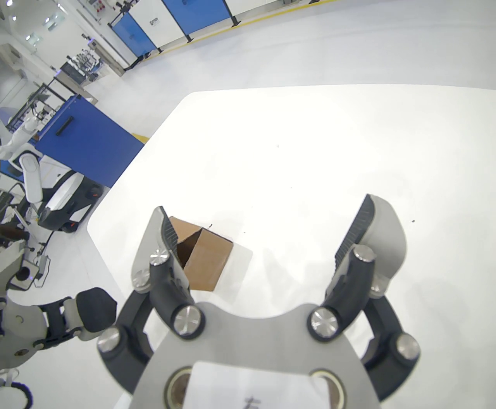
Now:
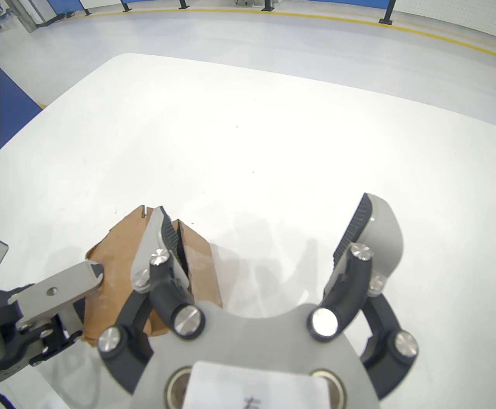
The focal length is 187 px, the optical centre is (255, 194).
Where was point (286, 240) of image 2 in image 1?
[306, 245]
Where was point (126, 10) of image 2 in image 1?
[189, 40]
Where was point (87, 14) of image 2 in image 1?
[160, 51]
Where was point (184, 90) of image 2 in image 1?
[231, 119]
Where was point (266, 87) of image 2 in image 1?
[299, 103]
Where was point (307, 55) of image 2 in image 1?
[366, 38]
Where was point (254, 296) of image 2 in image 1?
[277, 288]
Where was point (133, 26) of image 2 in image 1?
[196, 54]
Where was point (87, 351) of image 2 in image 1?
hidden
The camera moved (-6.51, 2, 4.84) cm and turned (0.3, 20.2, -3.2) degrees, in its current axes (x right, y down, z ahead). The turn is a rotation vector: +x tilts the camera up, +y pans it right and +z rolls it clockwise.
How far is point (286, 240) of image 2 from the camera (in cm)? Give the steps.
In image 1: (306, 245)
Lens distortion: small
Without the rotation = (306, 245) rotated by (-0.3, -20.2, 3.2) degrees = (236, 245)
Shift in x = 236 - 286 = -50 px
Pixels from centre = 236 - 255 = -19 px
Depth = (focal length * move right - pixels from centre * move ahead) / shift = (187 * (-6.51) - (-19) * 4.84) / (-50) = (-1217.37 - (-91.96)) / (-50) = -1125.41 / (-50) = 22.5 cm
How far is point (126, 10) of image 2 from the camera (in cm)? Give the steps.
In image 1: (189, 40)
Lens distortion: too large to triangulate
Depth by eye: about 312.9 cm
